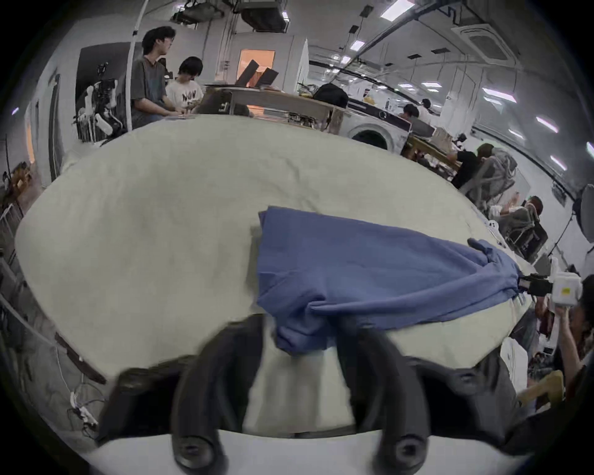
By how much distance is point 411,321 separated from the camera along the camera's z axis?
0.14 m

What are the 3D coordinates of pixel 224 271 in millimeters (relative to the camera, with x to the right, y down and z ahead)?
(-63, 29, 141)

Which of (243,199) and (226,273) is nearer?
(226,273)

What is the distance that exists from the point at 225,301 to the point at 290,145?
1.327ft

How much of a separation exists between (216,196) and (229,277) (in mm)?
119

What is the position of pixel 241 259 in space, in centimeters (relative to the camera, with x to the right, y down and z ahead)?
(-5.0, 2.0, 15.3)

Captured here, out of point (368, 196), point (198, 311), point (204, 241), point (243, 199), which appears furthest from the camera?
point (368, 196)

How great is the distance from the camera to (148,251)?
0.432ft

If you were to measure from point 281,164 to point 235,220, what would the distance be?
0.18m

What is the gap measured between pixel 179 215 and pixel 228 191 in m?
0.07

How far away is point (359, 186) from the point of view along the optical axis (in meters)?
0.31

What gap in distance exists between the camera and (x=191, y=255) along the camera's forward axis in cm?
14.3

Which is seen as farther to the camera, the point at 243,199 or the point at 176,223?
the point at 243,199

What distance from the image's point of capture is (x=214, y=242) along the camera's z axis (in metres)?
0.16

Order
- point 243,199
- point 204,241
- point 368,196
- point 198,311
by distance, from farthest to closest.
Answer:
point 368,196
point 243,199
point 204,241
point 198,311

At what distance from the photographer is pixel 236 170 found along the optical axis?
26.4 centimetres

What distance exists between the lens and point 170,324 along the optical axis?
10.0 cm

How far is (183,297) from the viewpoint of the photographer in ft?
0.38

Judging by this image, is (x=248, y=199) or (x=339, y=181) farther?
(x=339, y=181)

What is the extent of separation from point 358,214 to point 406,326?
16.0cm

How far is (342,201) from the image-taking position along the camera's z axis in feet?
0.84

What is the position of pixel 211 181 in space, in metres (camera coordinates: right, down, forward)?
(-0.125, -0.084, 0.230)

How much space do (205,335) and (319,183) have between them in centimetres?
26.0
